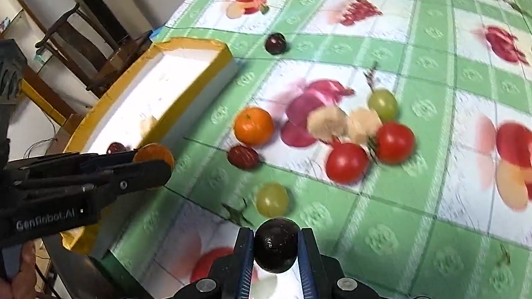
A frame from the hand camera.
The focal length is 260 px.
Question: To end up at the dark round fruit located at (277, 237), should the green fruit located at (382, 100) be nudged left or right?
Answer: Left

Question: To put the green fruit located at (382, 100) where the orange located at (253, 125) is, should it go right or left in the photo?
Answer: Left

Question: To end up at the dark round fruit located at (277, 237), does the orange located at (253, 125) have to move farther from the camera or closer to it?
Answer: Closer

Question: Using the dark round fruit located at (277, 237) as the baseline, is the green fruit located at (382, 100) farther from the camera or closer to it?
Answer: Farther

